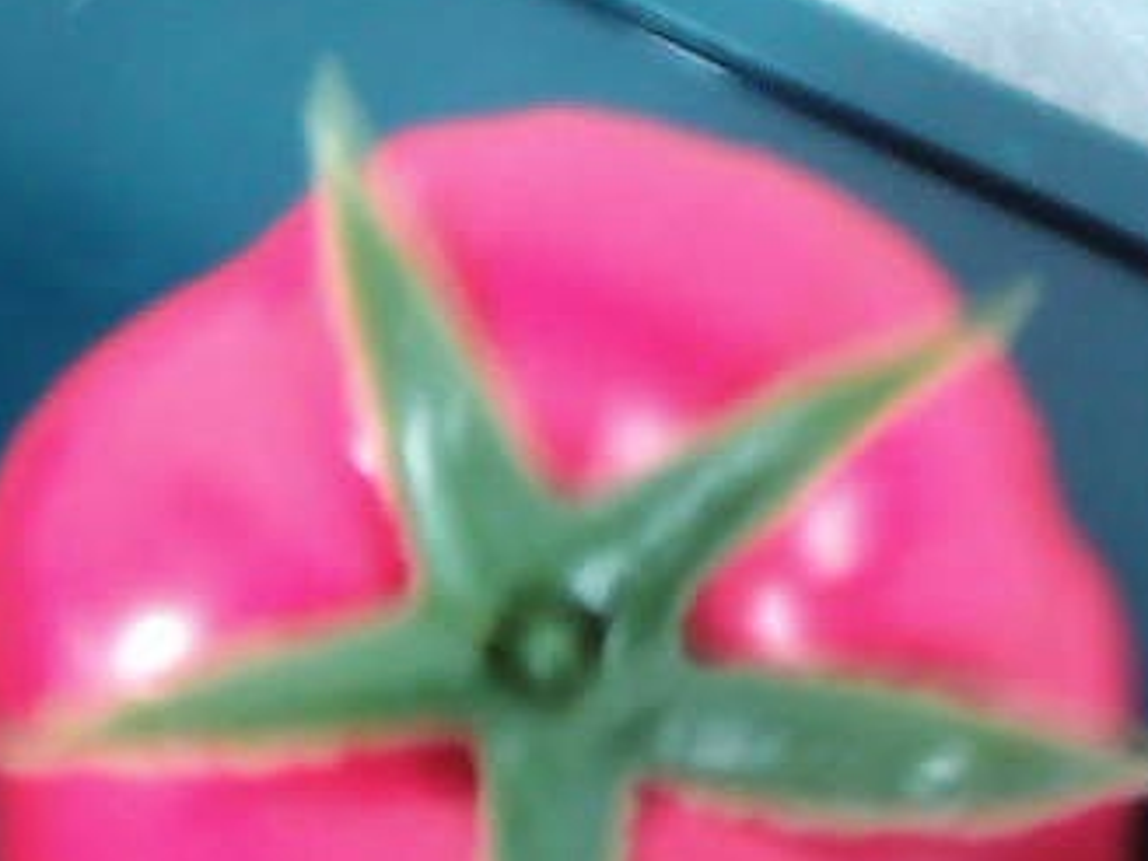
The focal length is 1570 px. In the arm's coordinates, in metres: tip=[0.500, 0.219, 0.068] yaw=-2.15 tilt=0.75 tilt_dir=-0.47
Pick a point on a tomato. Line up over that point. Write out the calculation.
Tomato: pixel (544, 719)
Spot straight below the gripper: (513, 773)
Gap right in the picture: about 0.005 m
Gap up in the picture: about -0.004 m
Picture right, in the arm's axes = (cos(yaw), sin(yaw)) = (cos(-2.15), sin(-2.15)) = (-0.547, -0.837)
Picture up, in the arm's axes = (-sin(yaw), cos(yaw)) = (0.837, -0.547)
Move = gap right * picture right + gap up * picture up = 0.005 * (-0.547, -0.837) + (-0.004) * (0.837, -0.547) = (-0.006, -0.002) m
Goal = tip + move = (0.500, 0.219) + (-0.006, -0.002) = (0.494, 0.217) m
Length of the move = sqrt((-0.006)^2 + (-0.002)^2) = 0.006 m
Lined up to begin with (within 0.02 m)? 0.006 < 0.02, so yes
